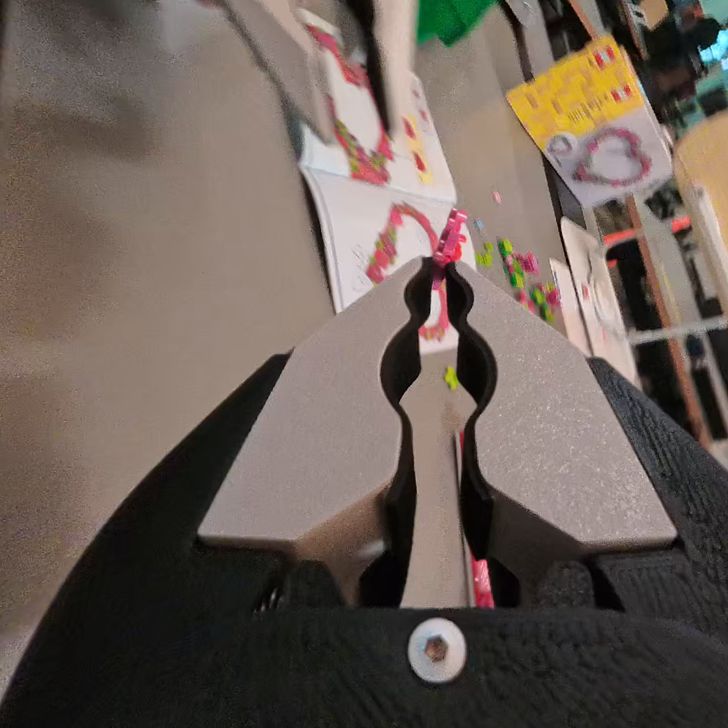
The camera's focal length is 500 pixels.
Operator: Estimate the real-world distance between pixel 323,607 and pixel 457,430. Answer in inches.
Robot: Around 12 inches.
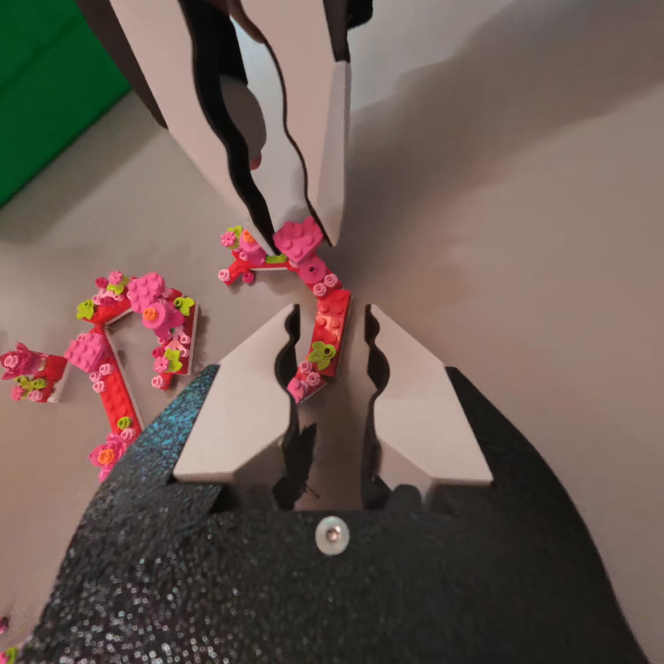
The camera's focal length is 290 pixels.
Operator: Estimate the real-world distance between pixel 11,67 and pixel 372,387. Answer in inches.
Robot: Around 14 inches.
